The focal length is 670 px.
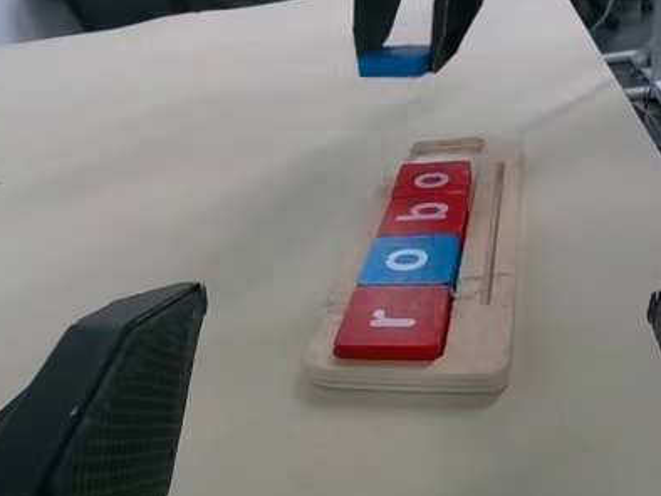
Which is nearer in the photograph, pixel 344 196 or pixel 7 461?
pixel 7 461

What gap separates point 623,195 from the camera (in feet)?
0.861

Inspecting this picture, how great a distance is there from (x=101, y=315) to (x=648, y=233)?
0.209m

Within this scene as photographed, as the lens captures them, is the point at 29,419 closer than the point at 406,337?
Yes

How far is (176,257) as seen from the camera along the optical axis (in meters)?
0.288

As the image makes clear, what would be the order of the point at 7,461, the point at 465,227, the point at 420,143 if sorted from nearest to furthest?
the point at 7,461, the point at 465,227, the point at 420,143

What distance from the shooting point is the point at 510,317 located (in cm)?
19.1

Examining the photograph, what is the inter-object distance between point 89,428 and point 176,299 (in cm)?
2.9

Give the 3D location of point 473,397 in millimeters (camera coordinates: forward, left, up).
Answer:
(184, -41, -43)

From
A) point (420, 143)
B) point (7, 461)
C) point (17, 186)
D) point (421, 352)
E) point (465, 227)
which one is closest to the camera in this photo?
point (7, 461)

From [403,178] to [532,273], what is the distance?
75 millimetres

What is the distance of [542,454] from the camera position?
16.2 centimetres

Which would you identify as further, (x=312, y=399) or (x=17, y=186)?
(x=17, y=186)

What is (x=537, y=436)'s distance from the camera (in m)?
0.168

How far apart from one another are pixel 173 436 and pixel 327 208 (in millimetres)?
219

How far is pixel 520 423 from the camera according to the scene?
17.4cm

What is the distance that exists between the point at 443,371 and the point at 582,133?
0.617 feet

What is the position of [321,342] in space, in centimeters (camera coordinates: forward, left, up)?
(20.3, 0.3, -2.9)

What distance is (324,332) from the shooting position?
0.678 ft

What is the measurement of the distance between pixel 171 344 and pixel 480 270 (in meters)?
0.146

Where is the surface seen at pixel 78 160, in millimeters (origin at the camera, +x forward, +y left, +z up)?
(425, 157, 55)

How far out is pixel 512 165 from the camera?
0.910 ft

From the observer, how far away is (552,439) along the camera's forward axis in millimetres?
166
